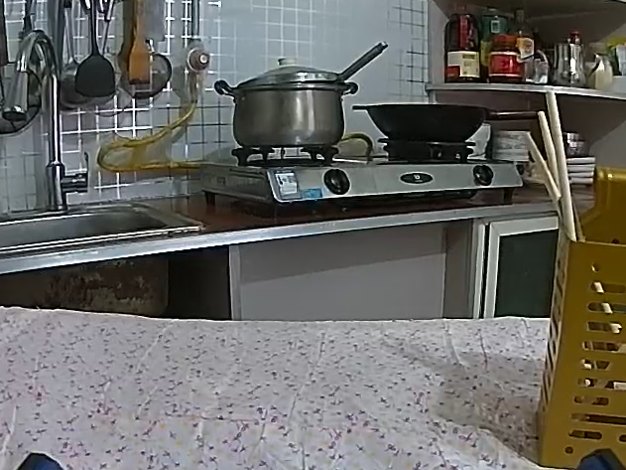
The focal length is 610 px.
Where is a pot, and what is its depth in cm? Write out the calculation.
Pixel: (292, 104)
Endpoints: (301, 67), (316, 146)
Size in the image = sqrt((316 - 301)^2 + (146 - 67)^2) = 80 px
True size: about 17.2 cm
Depth = focal length * true size / size in the image = 610 * 17.2 / 80 = 131.2 cm
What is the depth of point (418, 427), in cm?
36.5
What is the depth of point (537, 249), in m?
1.48
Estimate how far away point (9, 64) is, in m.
1.22
